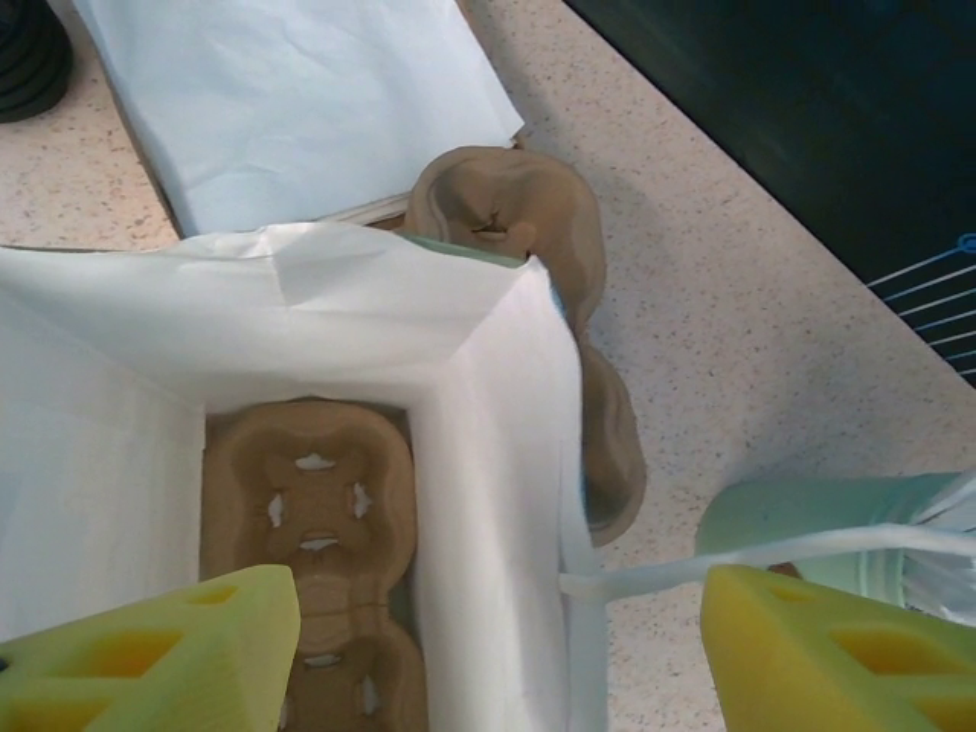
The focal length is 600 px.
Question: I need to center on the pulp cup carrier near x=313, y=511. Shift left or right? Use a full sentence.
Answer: To line up with the pulp cup carrier near x=313, y=511, the gripper must shift left.

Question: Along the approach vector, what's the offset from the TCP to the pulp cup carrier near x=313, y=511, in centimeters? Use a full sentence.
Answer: The along-axis distance from the fingertips to the pulp cup carrier near x=313, y=511 works out to 20.2 centimeters.

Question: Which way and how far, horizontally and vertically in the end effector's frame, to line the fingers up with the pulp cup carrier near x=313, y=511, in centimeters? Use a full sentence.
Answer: Aligning the claw with the pulp cup carrier near x=313, y=511 in the tool frame takes 10.3 centimeters to the left and 15.0 centimeters down.

